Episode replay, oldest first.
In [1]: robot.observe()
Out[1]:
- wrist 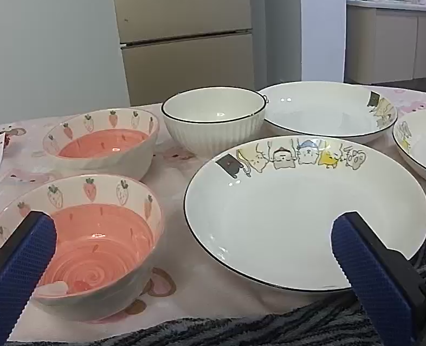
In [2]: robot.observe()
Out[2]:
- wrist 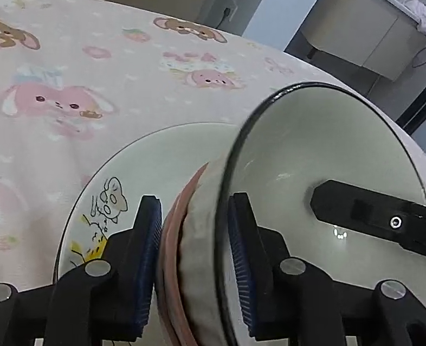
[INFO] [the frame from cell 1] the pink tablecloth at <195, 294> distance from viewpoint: 8.8 inches
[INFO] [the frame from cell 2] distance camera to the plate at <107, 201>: 6.2 inches
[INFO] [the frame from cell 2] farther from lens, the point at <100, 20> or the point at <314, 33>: the point at <314, 33>
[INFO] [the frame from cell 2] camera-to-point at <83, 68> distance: 10.4 inches
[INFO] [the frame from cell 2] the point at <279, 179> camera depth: 5.6 inches
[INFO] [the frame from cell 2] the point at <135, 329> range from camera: 2.8 inches
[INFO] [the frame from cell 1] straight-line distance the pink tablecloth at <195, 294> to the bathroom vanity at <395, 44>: 67.1 inches
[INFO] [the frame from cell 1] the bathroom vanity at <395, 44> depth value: 56.6 inches
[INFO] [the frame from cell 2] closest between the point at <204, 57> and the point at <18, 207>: the point at <18, 207>
